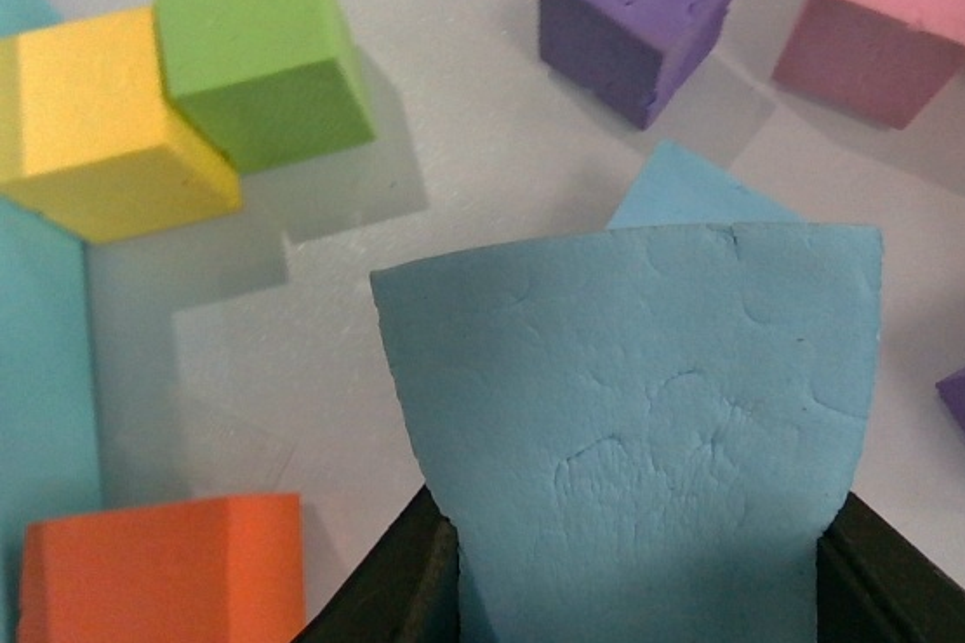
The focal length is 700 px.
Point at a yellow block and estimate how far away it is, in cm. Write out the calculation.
Location: (106, 120)
Edges: (81, 21), (132, 237)
Span in the image = sqrt((132 - 81)**2 + (237 - 21)**2) = 222 px
Real span ~ 8.2 cm
Depth = focal length * real span / span in the image = 700 * 8.2 / 222 = 25.9 cm
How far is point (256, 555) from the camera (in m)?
0.216
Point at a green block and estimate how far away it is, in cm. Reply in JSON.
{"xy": [261, 54], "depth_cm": 24.1}
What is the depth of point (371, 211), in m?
0.297
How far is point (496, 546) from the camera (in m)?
0.084
